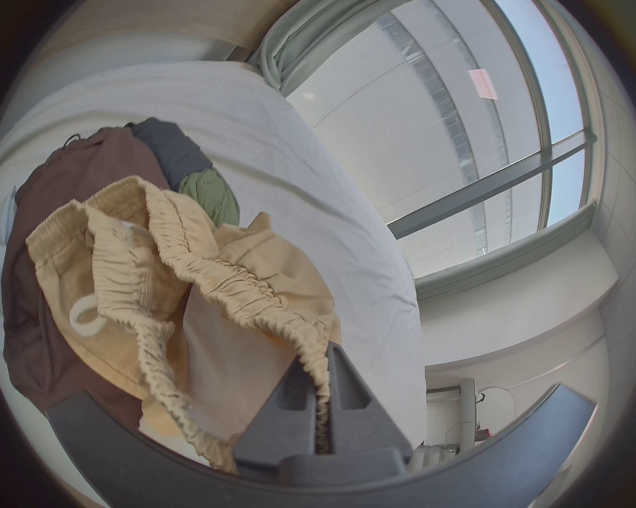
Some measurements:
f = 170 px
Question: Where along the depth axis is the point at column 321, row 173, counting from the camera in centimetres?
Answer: As far as I can tell, the point at column 321, row 173 is 66.1cm from the camera.

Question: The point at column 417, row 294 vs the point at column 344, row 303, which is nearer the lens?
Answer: Between the point at column 344, row 303 and the point at column 417, row 294, the nearer to the camera turns out to be the point at column 344, row 303.

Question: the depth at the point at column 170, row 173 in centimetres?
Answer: Relative to the camera, the point at column 170, row 173 sits at a depth of 17.7cm.

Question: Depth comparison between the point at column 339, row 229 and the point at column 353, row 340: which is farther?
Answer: As for the point at column 339, row 229 and the point at column 353, row 340, the farther away is the point at column 339, row 229.

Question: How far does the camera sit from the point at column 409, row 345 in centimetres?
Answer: Seen from the camera, the point at column 409, row 345 lies at a depth of 75.0cm.

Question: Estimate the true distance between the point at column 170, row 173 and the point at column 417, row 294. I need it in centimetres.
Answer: The point at column 417, row 294 lies at a distance from the point at column 170, row 173 of about 211.9cm.

